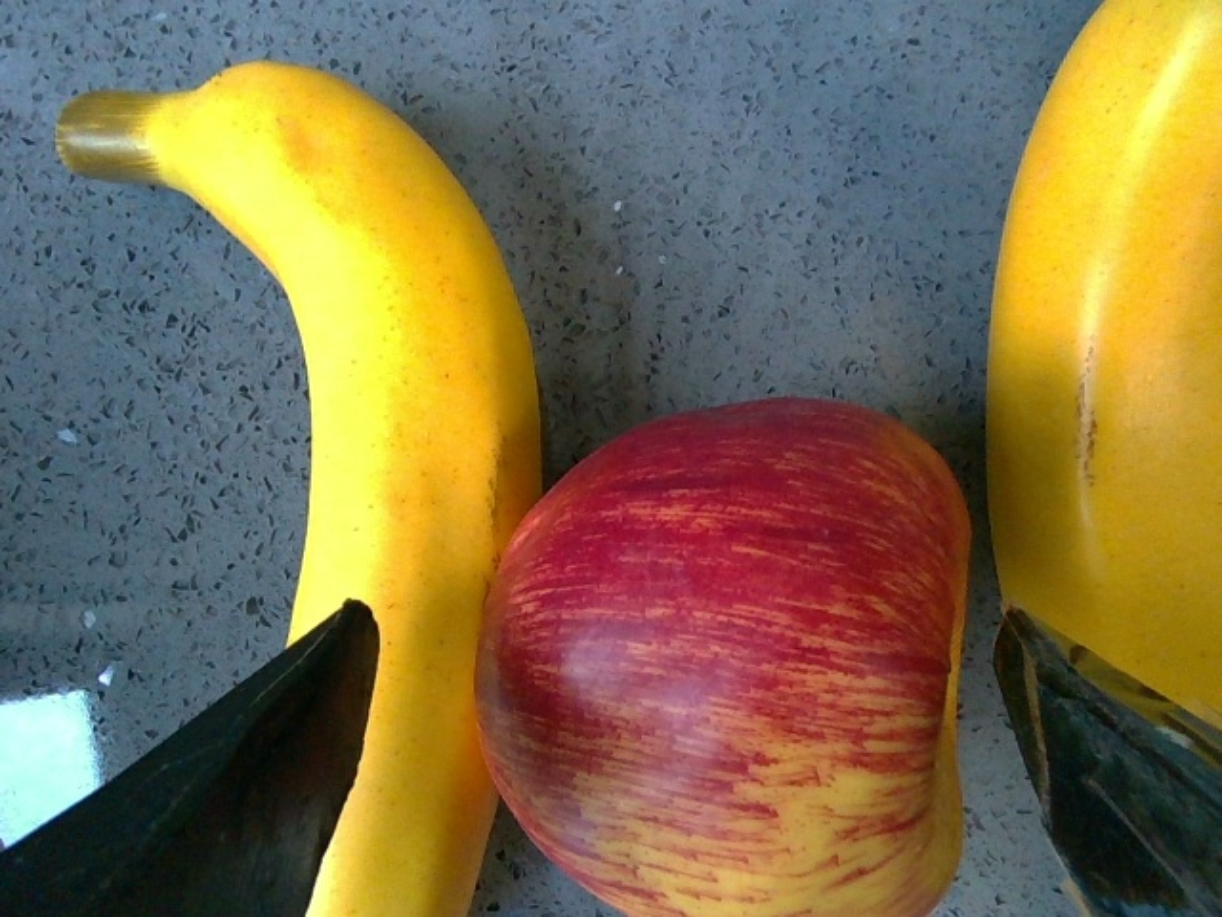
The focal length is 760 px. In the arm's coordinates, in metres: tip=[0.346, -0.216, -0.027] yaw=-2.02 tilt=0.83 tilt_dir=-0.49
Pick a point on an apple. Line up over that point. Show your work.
Apple: at (722, 635)
Going straight down, the gripper lands at: (676, 628)
Error right in the picture: about 0.002 m
Error up in the picture: about -0.002 m
Picture right, in the arm's axes = (cos(yaw), sin(yaw)) = (cos(-2.02), sin(-2.02)) = (-0.434, -0.901)
Picture up, in the arm's axes = (-sin(yaw), cos(yaw)) = (0.901, -0.434)
Move = error right * picture right + error up * picture up = 0.002 * (-0.434, -0.901) + (-0.002) * (0.901, -0.434) = (-0.003, -0.001) m
Target = tip + move = (0.346, -0.216) + (-0.003, -0.001) = (0.343, -0.217) m
Distance to move = sqrt((-0.003)^2 + (-0.001)^2) = 0.003 m
Lined up to begin with (within 0.02 m)? 0.003 < 0.02, so yes
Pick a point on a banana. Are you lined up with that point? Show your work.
Banana: at (384, 256)
Going straight down, the gripper lands at: (676, 628)
Error right in the picture: about -0.047 m
Error up in the picture: about 0.061 m
Picture right, in the arm's axes = (cos(yaw), sin(yaw)) = (cos(-2.02), sin(-2.02)) = (-0.434, -0.901)
Picture up, in the arm's axes = (-sin(yaw), cos(yaw)) = (0.901, -0.434)
Move = error right * picture right + error up * picture up = -0.047 * (-0.434, -0.901) + 0.061 * (0.901, -0.434) = (0.075, 0.016) m
Target = tip + move = (0.346, -0.216) + (0.075, 0.016) = (0.421, -0.200) m
Distance to move = sqrt(0.075^2 + 0.016^2) = 0.077 m
Lined up (within 0.02 m)? 0.077 >= 0.02, so no
